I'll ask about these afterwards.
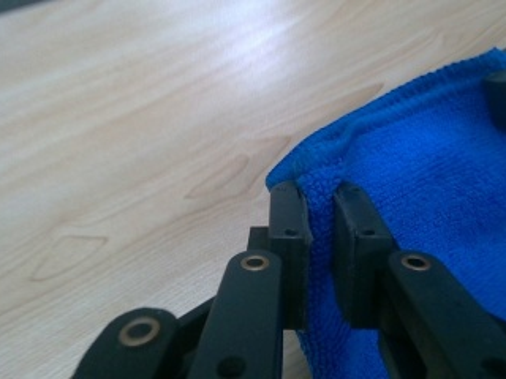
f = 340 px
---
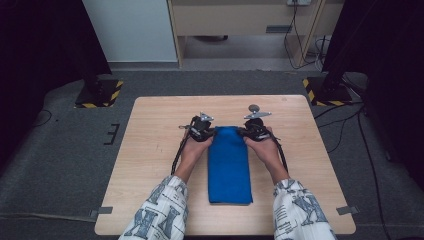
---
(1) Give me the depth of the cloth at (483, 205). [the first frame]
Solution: Approximately 112 mm.
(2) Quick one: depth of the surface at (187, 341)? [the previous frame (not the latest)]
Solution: It's about 63 mm away.
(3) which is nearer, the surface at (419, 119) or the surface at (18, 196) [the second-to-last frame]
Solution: That's the surface at (419, 119).
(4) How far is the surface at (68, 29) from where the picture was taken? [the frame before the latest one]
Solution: It's 229 mm away.
